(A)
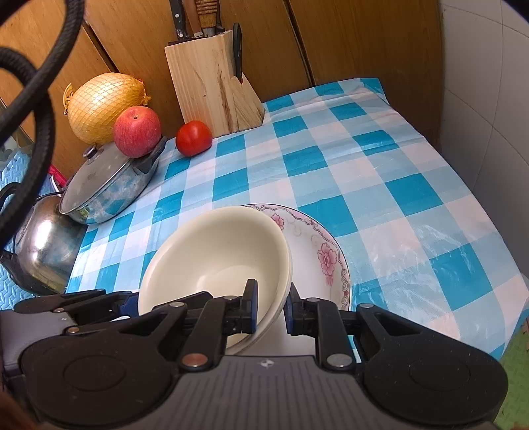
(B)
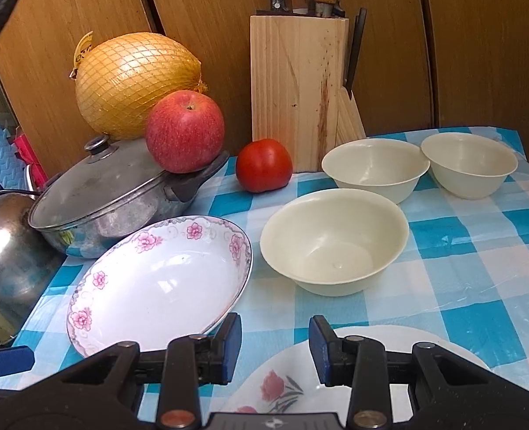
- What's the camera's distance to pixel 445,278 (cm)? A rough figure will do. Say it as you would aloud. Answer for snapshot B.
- Twenty-four centimetres
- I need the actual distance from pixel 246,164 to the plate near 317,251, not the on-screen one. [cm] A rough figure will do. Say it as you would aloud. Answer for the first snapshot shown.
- Twenty-three centimetres
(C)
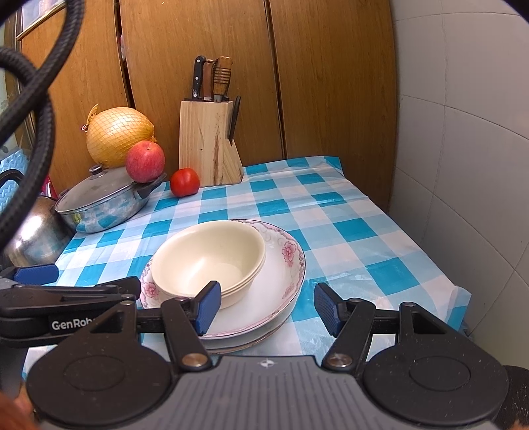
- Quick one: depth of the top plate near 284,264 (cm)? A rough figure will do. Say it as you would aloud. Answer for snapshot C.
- Twenty-eight centimetres
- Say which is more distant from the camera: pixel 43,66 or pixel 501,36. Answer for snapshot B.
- Pixel 43,66
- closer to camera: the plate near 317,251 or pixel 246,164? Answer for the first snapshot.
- The plate near 317,251
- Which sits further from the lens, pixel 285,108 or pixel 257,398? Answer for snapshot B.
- Pixel 285,108
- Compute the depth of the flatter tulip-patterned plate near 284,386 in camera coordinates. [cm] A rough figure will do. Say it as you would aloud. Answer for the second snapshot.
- Eighteen centimetres
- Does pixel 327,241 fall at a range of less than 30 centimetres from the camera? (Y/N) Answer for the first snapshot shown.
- Y
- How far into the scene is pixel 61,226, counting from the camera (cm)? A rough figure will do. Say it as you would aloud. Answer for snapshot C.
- Forty-five centimetres
